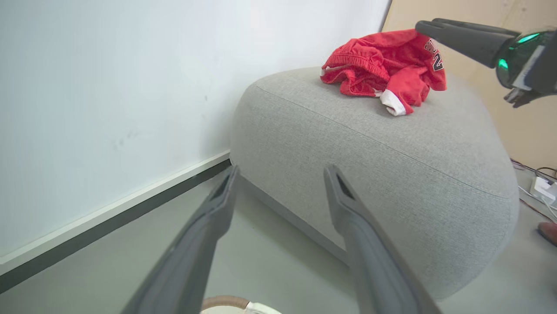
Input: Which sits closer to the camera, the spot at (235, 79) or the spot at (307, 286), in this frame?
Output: spot at (307, 286)
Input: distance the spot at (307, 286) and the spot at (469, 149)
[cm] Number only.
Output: 39.1
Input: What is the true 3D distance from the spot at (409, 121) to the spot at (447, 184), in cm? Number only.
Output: 12.1
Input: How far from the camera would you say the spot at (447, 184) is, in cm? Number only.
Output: 29.5
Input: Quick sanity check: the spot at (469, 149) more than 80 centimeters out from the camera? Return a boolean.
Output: False
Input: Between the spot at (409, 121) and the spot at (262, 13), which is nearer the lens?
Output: spot at (409, 121)
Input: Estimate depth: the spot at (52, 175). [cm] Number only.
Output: 32.2
